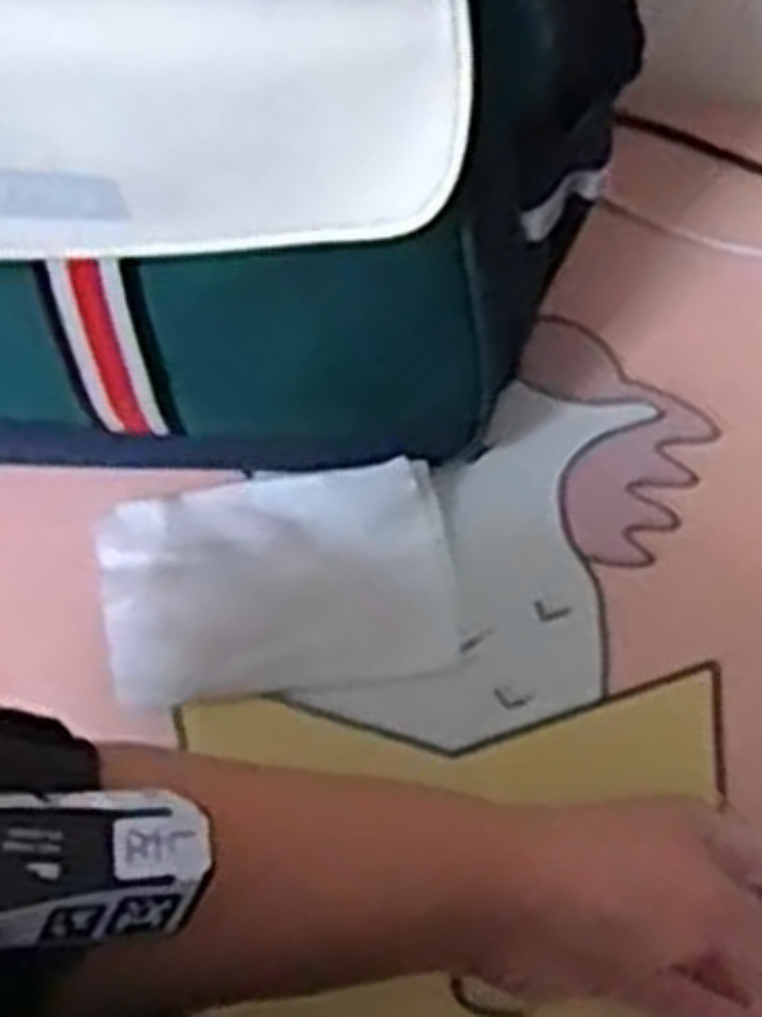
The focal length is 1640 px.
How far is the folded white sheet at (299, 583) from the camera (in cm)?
60.8
